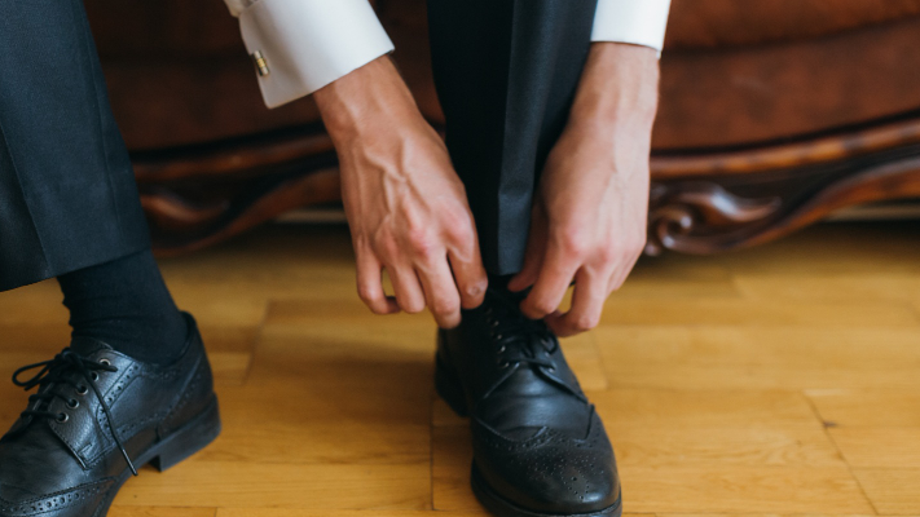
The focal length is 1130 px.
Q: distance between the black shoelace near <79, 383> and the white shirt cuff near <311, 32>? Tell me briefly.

roughly 12 inches

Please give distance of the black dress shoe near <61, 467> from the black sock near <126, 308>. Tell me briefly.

Somewhere around 5 inches.

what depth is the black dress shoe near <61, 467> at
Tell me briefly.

Around 31 inches.

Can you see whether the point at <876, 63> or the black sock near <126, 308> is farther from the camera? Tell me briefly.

The point at <876, 63>, by depth.

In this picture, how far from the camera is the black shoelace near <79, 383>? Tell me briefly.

I'd estimate 32 inches.

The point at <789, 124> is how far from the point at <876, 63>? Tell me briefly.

Somewhere around 4 inches.

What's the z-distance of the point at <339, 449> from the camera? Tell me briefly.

35 inches or so.

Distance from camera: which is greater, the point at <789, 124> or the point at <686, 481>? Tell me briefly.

The point at <789, 124> is further away.

